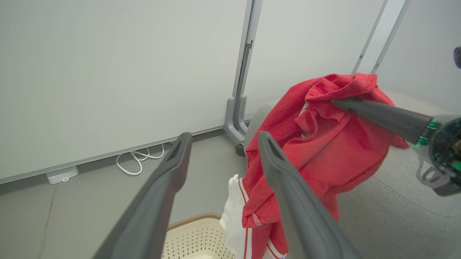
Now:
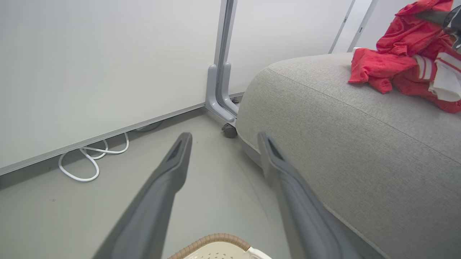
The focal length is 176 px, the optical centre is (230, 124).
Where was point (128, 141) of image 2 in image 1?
[163, 150]
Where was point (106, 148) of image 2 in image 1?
[148, 153]
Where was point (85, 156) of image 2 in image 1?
[134, 158]
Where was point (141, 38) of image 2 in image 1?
[181, 80]
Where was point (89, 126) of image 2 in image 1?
[140, 137]
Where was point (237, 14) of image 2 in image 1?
[252, 60]
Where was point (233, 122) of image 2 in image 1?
[243, 143]
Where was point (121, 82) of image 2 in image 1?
[164, 109]
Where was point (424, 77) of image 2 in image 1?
hidden
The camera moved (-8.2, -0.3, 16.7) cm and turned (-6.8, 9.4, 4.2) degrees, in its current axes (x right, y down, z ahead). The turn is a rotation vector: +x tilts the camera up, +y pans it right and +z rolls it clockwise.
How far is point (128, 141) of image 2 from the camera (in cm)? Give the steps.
Same point in image 1: (163, 150)
Lens distortion: small
Without the rotation = (163, 150) rotated by (6.8, -9.4, -4.2) degrees = (130, 136)
Parallax in y = 136 - 141 = -5 px, too small to triangulate
Estimated depth ≈ 61.0 cm
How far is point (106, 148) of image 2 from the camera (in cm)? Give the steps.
Same point in image 1: (148, 153)
Lens distortion: small
Without the rotation = (148, 153) rotated by (6.8, -9.4, -4.2) degrees = (113, 141)
Parallax in x = 113 - 106 = 7 px, too small to triangulate
Estimated depth ≈ 56.9 cm
